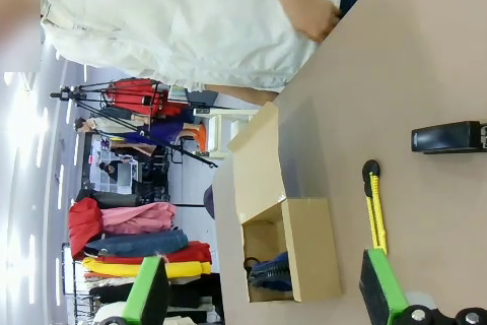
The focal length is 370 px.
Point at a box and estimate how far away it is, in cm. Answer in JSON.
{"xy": [310, 249], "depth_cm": 61.5}
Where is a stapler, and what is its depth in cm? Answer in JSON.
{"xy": [457, 137], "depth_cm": 34.9}
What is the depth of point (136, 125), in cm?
445.1
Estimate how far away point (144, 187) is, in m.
6.561
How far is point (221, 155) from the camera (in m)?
3.097
